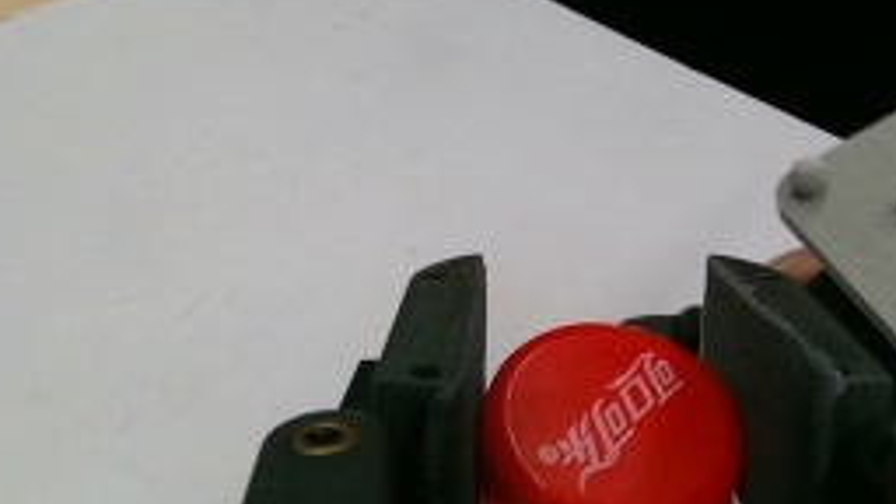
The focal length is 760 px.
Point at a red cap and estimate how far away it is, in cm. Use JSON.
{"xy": [607, 463], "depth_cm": 8.5}
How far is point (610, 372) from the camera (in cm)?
9.4
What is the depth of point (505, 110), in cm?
42.0
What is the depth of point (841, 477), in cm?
7.9
